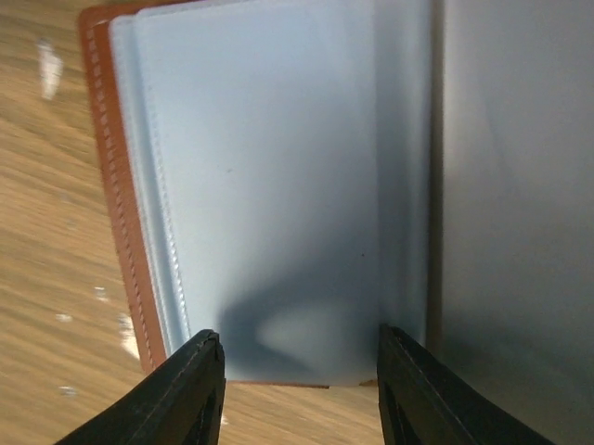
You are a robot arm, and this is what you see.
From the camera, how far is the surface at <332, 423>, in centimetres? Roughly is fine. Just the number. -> 11
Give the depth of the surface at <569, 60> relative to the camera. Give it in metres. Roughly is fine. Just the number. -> 0.07
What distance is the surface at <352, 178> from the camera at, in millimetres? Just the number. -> 83
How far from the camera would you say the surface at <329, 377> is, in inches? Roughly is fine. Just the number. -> 4
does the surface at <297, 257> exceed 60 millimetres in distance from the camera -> Yes
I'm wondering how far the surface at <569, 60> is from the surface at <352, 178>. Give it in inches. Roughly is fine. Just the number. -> 2
